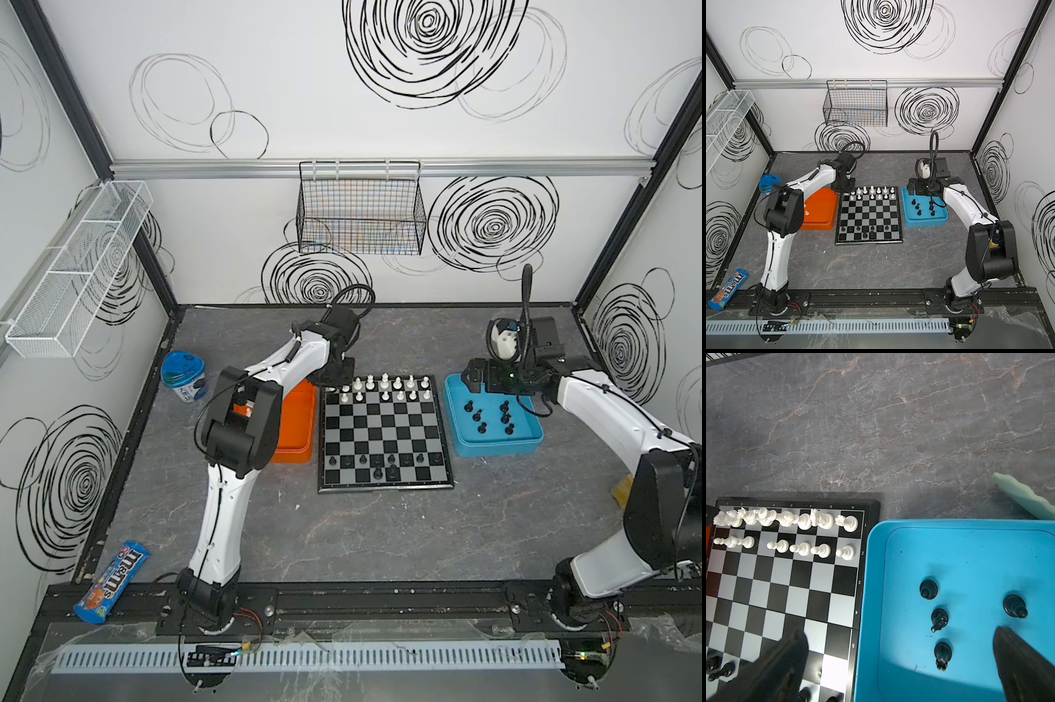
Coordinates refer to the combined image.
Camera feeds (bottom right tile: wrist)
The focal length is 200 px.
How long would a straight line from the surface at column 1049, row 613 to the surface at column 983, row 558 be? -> 0.072m
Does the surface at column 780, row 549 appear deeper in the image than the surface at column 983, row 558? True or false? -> true
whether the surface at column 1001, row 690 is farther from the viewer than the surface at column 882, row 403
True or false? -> false
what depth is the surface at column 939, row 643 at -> 0.200m
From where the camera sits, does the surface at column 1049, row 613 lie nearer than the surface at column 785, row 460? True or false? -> true
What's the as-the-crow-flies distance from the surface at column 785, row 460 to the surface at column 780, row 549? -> 0.136m
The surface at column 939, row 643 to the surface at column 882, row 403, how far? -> 0.289m
